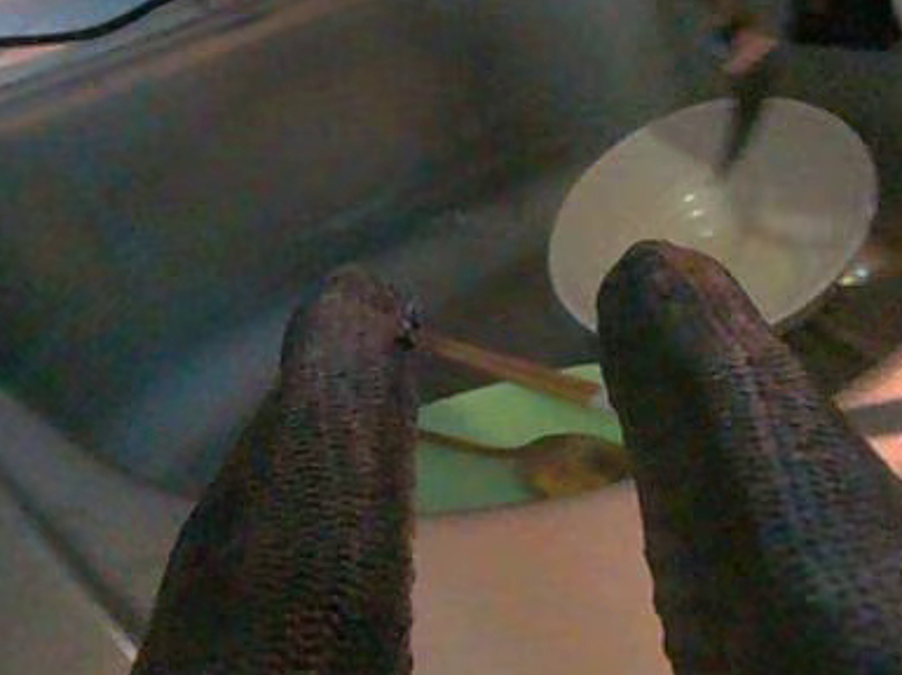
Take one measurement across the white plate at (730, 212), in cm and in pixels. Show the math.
True span: about 15.7 cm
Edge pixels: (559, 217), (875, 209)
Span in pixels = sqrt((875 - 559)^2 + (217 - 209)^2) = 316 px
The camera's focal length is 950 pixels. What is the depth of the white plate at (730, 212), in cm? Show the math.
Distance from the camera = focal length * true span / span in pixels = 950 * 15.7 / 316 = 47.2 cm
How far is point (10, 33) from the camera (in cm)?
46.6
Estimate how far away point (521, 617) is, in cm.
12.1
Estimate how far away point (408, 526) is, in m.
0.071
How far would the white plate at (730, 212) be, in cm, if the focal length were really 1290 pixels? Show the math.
Distance from the camera = focal length * true span / span in pixels = 1290 * 15.7 / 316 = 64.1 cm
